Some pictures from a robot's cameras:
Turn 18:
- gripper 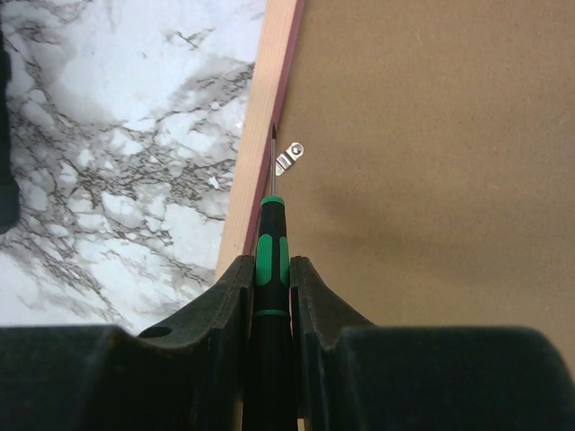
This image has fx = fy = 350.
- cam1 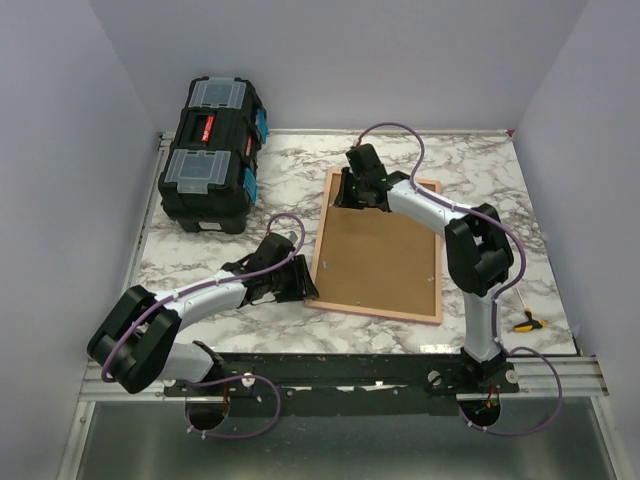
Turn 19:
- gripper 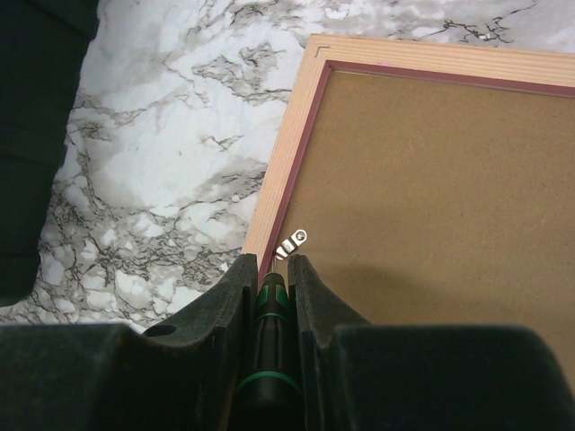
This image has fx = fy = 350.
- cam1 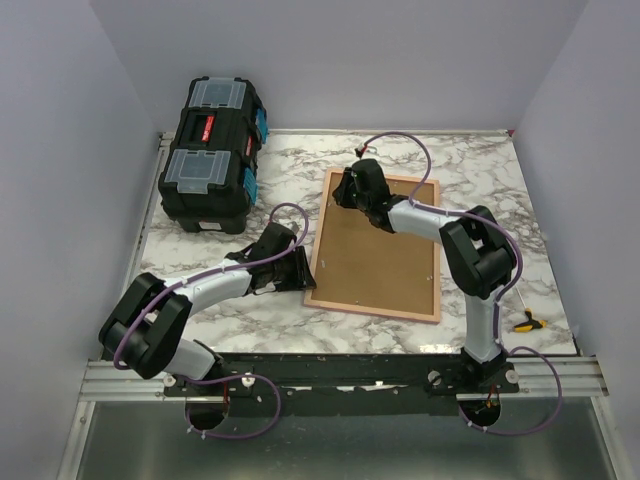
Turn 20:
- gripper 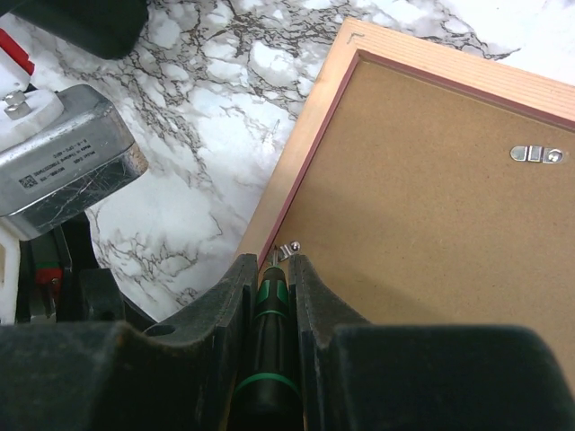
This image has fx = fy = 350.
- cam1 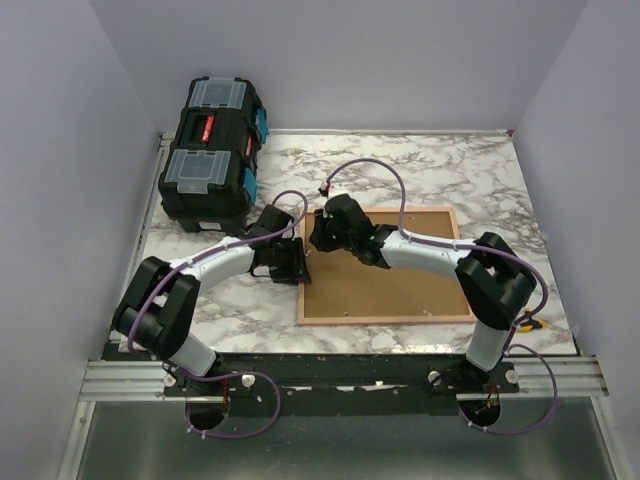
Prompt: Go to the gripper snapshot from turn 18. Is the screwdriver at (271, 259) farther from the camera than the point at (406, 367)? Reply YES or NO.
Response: YES

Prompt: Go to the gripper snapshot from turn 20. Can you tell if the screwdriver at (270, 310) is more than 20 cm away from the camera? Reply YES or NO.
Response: NO

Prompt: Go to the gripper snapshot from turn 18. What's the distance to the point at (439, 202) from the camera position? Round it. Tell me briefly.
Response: Its depth is about 17 cm.

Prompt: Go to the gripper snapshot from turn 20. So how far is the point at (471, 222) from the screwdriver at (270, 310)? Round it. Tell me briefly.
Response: About 13 cm apart.

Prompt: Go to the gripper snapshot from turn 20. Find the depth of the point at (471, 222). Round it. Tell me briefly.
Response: Roughly 18 cm from the viewpoint.

